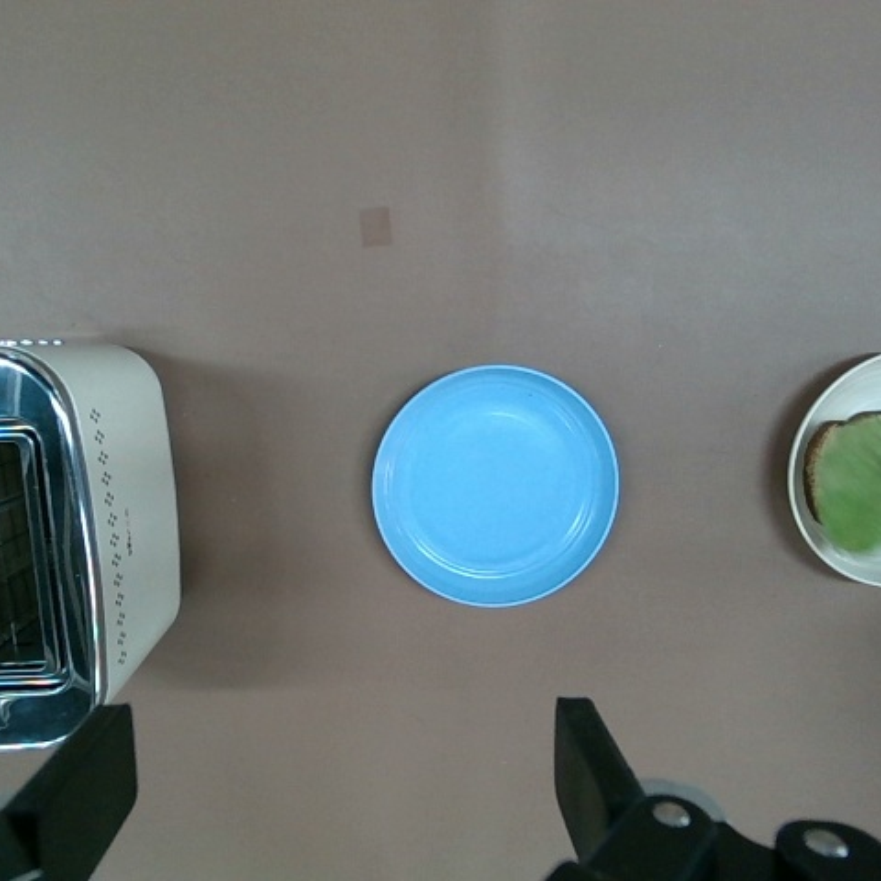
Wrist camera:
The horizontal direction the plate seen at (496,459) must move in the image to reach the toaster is left.
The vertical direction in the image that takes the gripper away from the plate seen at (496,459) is down.
